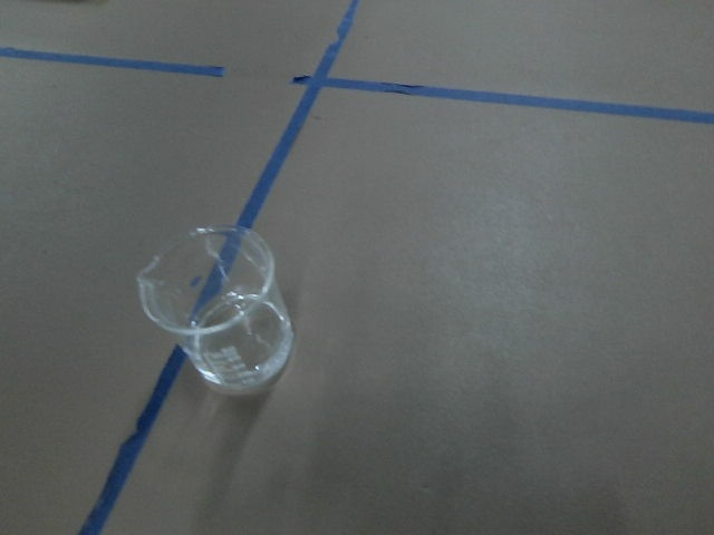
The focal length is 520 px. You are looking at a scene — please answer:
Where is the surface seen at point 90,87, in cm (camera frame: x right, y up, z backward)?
(-19.4, 13.0, -37.4)

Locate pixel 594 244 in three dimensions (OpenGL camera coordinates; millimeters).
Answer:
(120, 11, -264)

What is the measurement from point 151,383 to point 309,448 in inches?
3.21

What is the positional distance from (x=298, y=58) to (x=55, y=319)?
0.238m

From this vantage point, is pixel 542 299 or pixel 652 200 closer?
pixel 542 299

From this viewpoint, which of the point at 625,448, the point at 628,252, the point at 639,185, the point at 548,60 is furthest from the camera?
the point at 548,60

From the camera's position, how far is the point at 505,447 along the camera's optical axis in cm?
21.1

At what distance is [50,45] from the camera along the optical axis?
412 millimetres

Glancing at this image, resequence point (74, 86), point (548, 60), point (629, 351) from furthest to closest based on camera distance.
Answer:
point (74, 86) > point (548, 60) > point (629, 351)

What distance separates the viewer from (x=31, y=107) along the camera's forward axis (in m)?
0.367

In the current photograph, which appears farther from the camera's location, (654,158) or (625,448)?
(654,158)

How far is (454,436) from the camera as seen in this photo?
214mm

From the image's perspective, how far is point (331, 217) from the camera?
28.7 centimetres

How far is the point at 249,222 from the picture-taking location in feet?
0.947

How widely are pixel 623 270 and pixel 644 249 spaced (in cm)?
1.9

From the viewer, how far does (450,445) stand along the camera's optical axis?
0.212 m

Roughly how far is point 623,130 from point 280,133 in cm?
20.9

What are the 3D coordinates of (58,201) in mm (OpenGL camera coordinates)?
(-181, 39, -311)

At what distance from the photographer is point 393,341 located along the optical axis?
24.1cm

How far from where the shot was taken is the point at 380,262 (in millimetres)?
267

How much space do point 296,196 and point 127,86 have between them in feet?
0.575

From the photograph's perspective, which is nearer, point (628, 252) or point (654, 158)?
point (628, 252)

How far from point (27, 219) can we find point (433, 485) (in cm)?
27.2
